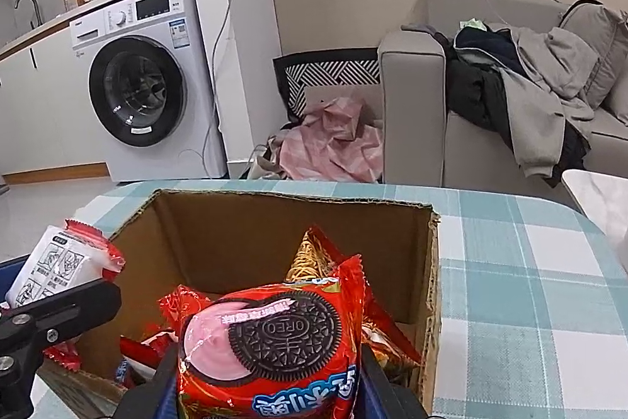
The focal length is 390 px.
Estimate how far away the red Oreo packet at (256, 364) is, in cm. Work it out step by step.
Physical size ≈ 4.9 cm
Opposite edges: (178, 378), (358, 347)
Apparent size = √((358 − 178)² + (378 − 347)²) = 183 px
Distance = focal length × physical size / apparent size = 390 × 4.9 / 183 = 10.4 cm
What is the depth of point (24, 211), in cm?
182.6
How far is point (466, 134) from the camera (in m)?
1.016
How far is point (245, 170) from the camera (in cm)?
160.2
